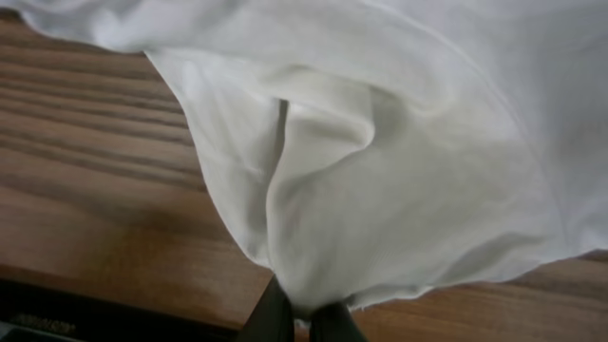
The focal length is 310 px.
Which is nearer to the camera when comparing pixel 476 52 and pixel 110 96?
pixel 476 52

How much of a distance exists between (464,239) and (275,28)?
0.10m

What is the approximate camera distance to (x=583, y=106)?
3.36 inches

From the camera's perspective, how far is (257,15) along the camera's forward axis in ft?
0.29

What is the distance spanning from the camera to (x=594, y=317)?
0.13 m

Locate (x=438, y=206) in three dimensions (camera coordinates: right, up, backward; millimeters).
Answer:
(46, -12, -106)

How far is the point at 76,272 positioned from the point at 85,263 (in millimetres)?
17

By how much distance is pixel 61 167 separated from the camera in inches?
5.61

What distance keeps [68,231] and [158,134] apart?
10.3cm

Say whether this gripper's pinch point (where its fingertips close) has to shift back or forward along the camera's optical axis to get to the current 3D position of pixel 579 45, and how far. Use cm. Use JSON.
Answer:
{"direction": "back", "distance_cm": 1.8}

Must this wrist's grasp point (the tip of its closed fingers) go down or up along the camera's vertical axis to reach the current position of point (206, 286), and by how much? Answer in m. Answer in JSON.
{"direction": "down", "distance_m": 0.031}

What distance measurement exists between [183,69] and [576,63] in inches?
4.45

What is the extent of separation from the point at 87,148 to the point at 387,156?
124 mm

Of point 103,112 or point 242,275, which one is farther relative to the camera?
point 242,275

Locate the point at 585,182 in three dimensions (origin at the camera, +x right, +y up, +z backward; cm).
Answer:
(8.8, -0.3, -9.6)

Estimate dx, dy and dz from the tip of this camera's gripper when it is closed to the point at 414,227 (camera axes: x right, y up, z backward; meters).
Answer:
(0.040, 0.014, -0.014)

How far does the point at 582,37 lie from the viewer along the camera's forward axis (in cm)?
7.7

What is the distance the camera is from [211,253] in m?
0.16

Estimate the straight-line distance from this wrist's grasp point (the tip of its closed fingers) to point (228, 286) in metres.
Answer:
0.09

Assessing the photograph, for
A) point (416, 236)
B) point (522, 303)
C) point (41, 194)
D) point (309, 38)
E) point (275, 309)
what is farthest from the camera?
point (41, 194)

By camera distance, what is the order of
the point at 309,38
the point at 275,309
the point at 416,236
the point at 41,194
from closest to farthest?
1. the point at 275,309
2. the point at 309,38
3. the point at 416,236
4. the point at 41,194

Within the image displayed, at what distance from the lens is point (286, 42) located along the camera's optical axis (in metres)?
0.09

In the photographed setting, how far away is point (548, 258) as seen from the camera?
0.370 ft

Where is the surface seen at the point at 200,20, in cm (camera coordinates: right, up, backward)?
(-3.1, 4.5, -9.1)

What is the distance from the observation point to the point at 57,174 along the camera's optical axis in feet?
0.48

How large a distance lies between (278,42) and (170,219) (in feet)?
0.33

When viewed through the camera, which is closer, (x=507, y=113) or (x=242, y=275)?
(x=507, y=113)
